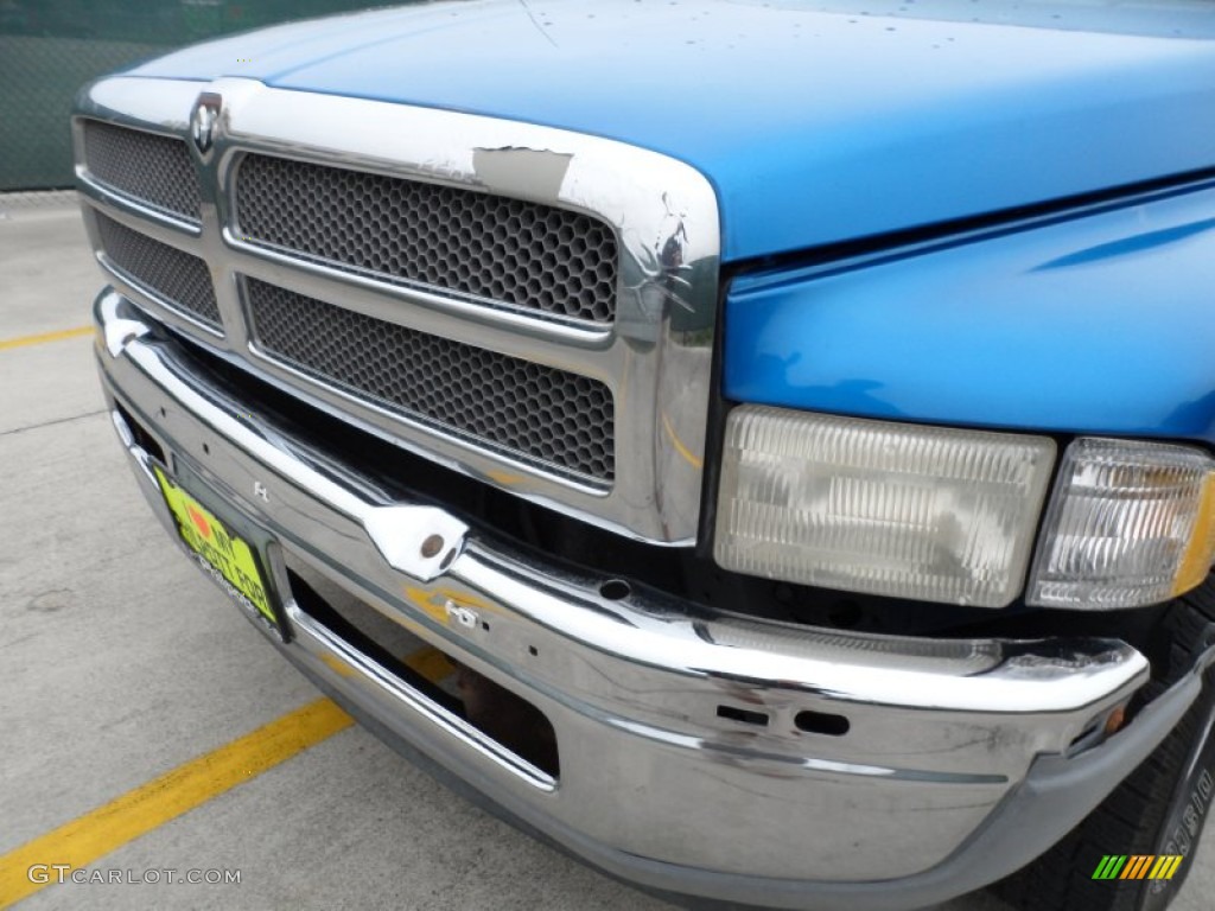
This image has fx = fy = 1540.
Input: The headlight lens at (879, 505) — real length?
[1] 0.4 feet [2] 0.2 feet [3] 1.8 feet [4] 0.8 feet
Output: 4
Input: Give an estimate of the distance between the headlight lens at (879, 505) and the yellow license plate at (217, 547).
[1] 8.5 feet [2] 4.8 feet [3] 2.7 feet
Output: 3
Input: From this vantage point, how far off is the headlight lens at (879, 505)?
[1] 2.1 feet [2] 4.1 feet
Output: 2
